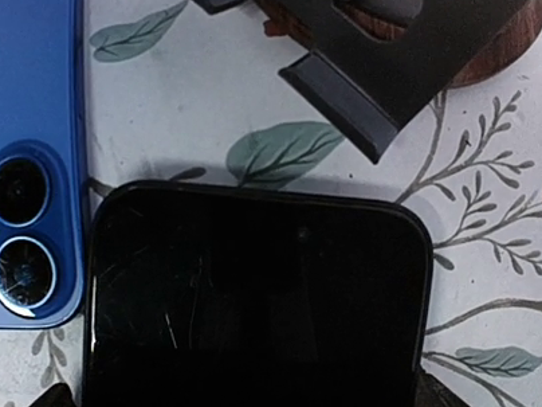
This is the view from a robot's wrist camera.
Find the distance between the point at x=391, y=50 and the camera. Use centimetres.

8.2

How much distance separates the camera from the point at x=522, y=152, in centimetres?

10.4

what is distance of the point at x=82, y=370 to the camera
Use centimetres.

9.6

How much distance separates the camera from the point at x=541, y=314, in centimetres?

10.3

